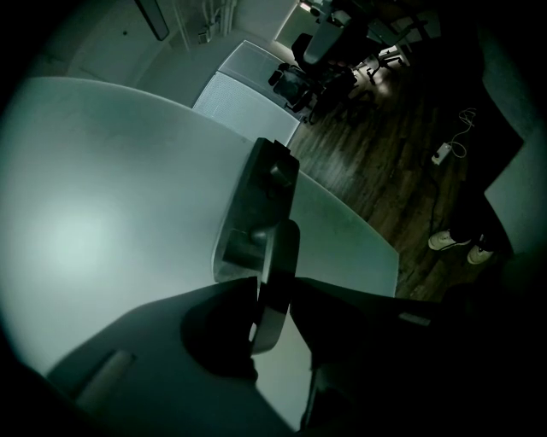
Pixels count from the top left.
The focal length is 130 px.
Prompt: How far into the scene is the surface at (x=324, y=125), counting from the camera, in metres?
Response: approx. 1.829m

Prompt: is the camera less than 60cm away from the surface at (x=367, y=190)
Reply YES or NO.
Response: NO

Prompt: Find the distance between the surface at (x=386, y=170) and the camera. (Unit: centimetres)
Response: approx. 86.8cm

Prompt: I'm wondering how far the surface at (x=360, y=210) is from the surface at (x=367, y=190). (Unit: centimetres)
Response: approx. 19.4cm

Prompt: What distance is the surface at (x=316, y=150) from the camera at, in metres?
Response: approx. 1.834m

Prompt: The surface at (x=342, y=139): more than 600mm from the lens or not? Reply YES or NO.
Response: YES

